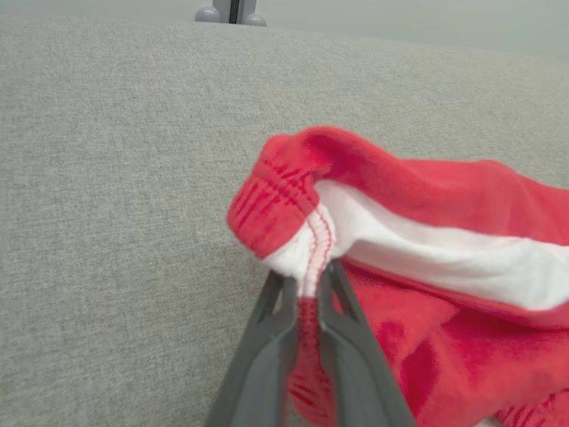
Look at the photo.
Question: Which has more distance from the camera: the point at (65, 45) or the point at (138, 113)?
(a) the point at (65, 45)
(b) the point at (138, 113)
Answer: a

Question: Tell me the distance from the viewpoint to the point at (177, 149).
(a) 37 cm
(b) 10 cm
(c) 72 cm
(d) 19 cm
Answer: d

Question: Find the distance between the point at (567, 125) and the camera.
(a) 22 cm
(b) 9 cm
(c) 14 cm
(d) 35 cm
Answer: d

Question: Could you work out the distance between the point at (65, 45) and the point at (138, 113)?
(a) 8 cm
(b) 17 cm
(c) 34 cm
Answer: a

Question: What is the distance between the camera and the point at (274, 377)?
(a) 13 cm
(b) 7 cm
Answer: b

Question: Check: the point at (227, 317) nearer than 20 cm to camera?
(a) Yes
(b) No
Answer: a

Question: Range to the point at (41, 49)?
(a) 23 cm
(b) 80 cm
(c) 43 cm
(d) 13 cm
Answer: a

